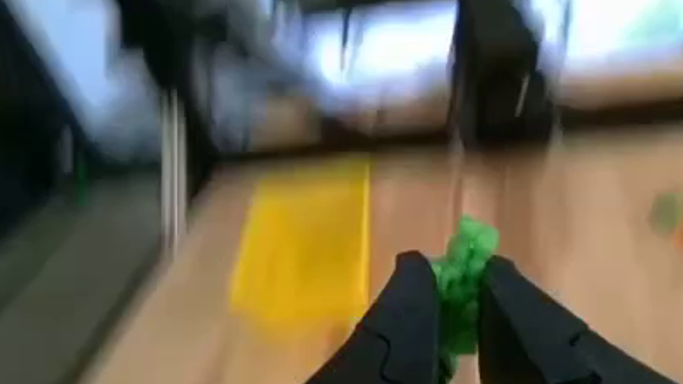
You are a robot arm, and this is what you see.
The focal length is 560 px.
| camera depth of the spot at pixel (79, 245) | 660 mm |
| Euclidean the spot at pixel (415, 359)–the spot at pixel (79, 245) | 665 mm |
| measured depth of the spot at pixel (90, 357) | 515 mm |
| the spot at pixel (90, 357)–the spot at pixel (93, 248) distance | 164 mm |
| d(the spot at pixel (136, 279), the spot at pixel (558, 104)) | 481 mm |
